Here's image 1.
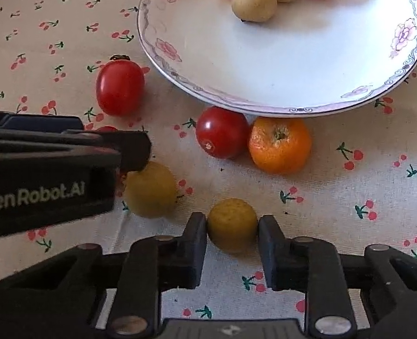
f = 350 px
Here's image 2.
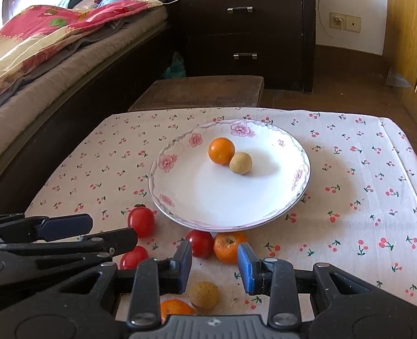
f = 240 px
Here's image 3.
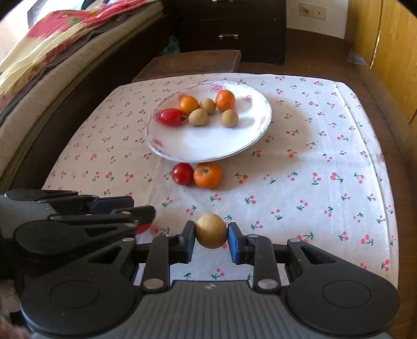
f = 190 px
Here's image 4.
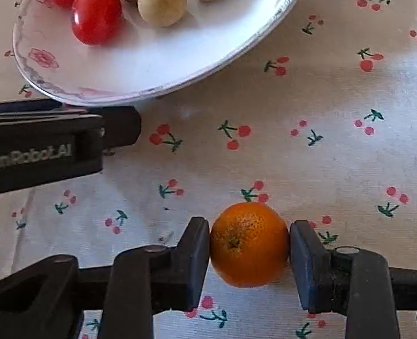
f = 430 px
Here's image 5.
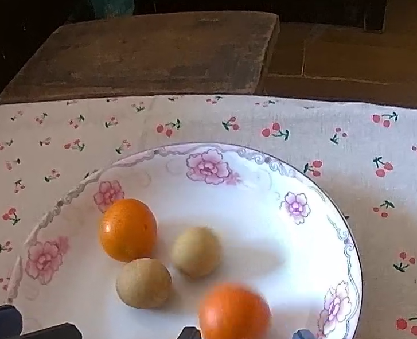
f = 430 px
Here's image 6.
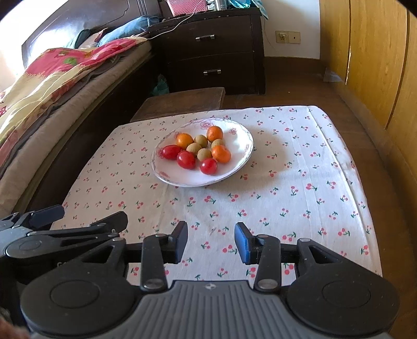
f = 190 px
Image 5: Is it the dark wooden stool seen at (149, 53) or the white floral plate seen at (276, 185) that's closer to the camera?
I'd say the white floral plate.

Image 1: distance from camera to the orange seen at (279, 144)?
17 cm.

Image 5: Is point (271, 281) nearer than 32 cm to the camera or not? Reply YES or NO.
YES

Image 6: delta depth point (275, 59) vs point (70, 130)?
Estimated 66 cm.

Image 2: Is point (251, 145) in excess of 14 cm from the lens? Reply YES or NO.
YES

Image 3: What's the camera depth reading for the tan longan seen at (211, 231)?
The depth is 13 cm.

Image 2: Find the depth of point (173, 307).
About 17 cm.

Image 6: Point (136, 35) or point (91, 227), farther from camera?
Point (136, 35) lies farther out.

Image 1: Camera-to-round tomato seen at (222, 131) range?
Roughly 18 cm.

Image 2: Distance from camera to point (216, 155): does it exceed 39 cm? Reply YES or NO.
NO

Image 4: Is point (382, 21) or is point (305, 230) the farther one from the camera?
I think point (382, 21).

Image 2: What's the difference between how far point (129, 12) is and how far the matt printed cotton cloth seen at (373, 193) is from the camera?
About 36 cm further away.

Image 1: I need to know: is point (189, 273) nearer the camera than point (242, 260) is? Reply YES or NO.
YES

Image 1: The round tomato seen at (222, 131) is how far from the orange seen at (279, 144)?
approx 3 cm

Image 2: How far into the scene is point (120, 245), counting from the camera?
Maybe 16 cm.

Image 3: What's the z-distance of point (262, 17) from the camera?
Estimated at 62 cm.

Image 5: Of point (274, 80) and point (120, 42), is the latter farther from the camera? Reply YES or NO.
NO

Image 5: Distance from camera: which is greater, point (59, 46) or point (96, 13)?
Probably point (96, 13).

